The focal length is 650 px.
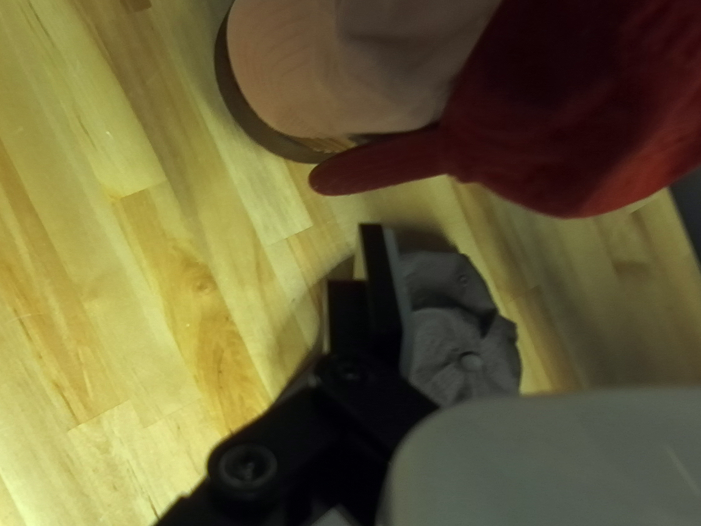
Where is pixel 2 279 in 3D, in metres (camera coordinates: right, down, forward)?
(-0.232, 0.011, 0.411)

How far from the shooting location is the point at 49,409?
40.6cm

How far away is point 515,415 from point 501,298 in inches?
21.15

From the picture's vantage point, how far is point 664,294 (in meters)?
0.707

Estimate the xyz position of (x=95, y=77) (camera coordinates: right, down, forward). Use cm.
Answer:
(-18.9, -13.7, 46.6)

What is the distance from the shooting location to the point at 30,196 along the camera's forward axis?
428 mm

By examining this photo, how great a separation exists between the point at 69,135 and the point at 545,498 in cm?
45.7

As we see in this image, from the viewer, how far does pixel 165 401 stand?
1.446 ft

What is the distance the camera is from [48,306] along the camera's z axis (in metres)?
0.421

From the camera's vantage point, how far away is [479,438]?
0.242 feet

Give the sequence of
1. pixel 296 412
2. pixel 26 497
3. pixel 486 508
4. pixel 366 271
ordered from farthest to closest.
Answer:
pixel 26 497
pixel 366 271
pixel 296 412
pixel 486 508

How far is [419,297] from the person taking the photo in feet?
1.574

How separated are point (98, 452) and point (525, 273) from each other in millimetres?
407

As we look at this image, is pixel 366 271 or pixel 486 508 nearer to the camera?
pixel 486 508

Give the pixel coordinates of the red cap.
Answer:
(624, 82)

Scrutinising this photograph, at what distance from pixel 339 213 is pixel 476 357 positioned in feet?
0.531

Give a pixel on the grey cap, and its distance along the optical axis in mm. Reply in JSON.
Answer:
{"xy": [459, 347], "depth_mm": 473}

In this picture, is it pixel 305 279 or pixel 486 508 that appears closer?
pixel 486 508

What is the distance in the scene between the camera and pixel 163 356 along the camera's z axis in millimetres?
446
